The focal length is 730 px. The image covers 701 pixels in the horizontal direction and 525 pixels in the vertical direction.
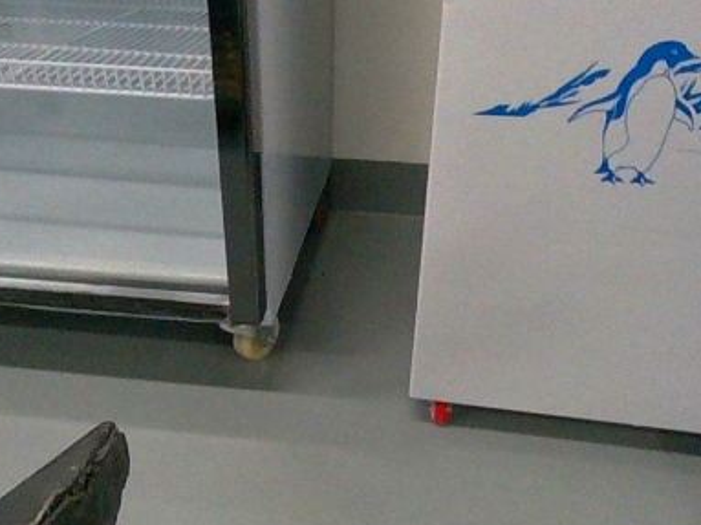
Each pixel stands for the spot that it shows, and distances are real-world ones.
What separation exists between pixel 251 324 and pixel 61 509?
2.375ft

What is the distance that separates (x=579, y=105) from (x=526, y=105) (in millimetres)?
45

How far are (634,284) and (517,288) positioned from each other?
0.366ft

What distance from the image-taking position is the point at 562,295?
2.380ft

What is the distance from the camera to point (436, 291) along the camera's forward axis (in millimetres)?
747

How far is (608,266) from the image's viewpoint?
70.4 cm

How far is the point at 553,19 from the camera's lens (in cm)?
61.0

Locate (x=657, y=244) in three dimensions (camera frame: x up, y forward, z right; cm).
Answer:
(1.7, 68.5, 28.8)

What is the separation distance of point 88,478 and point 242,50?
631 mm

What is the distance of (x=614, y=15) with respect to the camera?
1.967 feet

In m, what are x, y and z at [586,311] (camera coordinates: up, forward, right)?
(-0.050, 0.728, 0.236)

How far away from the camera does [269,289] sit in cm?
79.4

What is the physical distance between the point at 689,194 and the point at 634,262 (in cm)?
8.0

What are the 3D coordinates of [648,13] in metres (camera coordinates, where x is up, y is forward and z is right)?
(0.199, 0.594, 0.239)

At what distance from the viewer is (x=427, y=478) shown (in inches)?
31.33

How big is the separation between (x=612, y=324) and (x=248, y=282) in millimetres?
376

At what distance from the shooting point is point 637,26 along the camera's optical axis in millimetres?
600

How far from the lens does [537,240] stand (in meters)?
0.705
